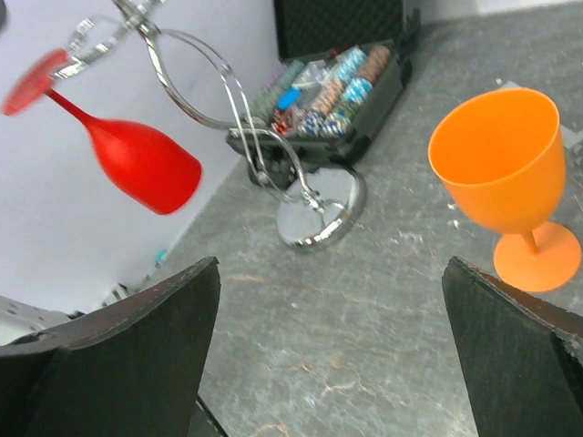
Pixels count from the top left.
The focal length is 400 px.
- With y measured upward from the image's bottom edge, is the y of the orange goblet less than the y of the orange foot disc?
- No
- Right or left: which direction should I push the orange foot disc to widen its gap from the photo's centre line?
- Right
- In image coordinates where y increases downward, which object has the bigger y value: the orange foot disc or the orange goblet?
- The orange foot disc
